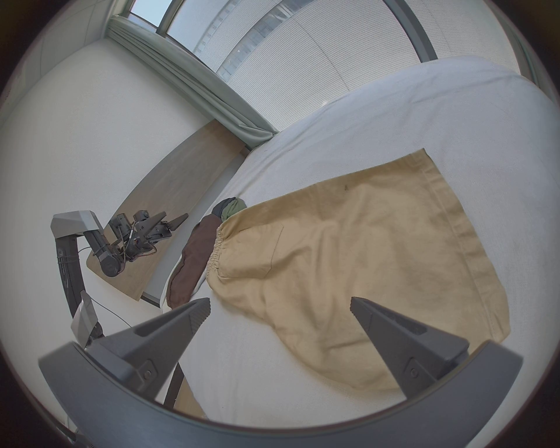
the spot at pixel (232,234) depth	372 mm
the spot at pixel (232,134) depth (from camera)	1243 mm
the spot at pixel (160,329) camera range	45 mm
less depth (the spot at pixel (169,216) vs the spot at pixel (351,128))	the spot at pixel (351,128)
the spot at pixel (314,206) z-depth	256 mm
